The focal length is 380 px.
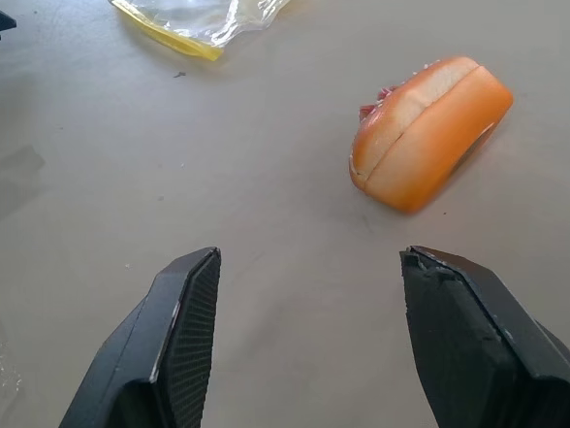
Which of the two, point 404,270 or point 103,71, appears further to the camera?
point 103,71

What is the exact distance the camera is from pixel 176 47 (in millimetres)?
297

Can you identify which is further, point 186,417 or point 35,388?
point 35,388

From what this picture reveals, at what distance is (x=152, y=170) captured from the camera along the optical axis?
0.696 ft

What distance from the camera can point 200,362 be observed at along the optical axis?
7.6 centimetres

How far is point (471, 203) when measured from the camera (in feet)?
0.554

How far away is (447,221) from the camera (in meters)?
0.164

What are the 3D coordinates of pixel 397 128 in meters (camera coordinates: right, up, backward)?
(0.046, 0.035, -0.157)

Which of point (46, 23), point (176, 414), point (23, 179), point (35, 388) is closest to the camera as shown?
point (176, 414)

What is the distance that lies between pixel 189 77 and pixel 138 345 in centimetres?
24.6

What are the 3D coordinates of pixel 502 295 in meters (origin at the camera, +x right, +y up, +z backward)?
(0.039, -0.015, -0.069)

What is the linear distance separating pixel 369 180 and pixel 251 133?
8.3cm

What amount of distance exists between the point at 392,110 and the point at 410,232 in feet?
0.169

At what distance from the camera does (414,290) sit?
92 mm

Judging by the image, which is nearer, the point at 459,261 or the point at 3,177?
the point at 459,261

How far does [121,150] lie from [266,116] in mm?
90

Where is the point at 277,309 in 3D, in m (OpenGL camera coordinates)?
(-0.003, -0.033, -0.134)

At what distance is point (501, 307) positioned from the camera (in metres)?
0.067

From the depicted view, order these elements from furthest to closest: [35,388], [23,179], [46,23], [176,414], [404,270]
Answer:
[46,23] > [23,179] > [35,388] > [404,270] > [176,414]

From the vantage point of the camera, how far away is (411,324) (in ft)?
0.298

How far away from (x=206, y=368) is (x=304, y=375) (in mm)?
31

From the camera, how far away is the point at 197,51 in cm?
28.0

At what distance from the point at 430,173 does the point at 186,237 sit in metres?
0.110
